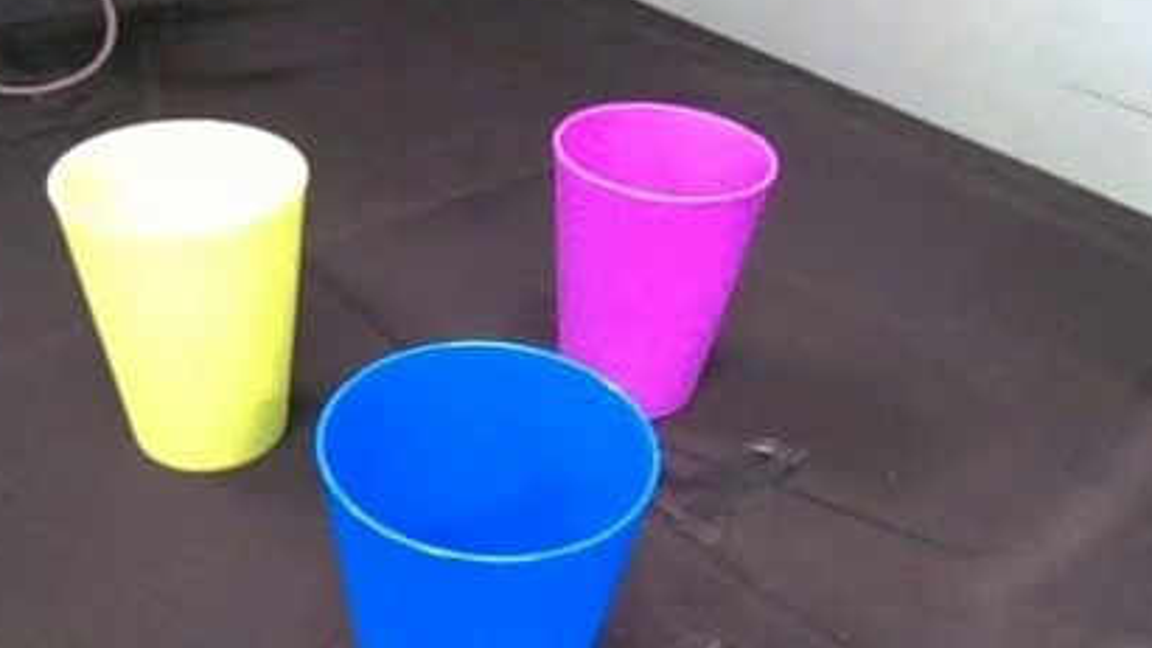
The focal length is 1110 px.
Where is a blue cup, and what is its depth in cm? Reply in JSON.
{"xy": [486, 467], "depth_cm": 24.7}
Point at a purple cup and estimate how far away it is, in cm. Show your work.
Pixel: (710, 172)
Edges: (556, 217), (732, 283)
Span in the image = sqrt((732 - 556)^2 + (283 - 217)^2) = 188 px
Actual span: about 5.4 cm
Distance = focal length * actual span / span in the image = 1110 * 5.4 / 188 = 31.9 cm
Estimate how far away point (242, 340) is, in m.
0.285
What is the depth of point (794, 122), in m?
0.540
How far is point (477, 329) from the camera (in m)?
0.381
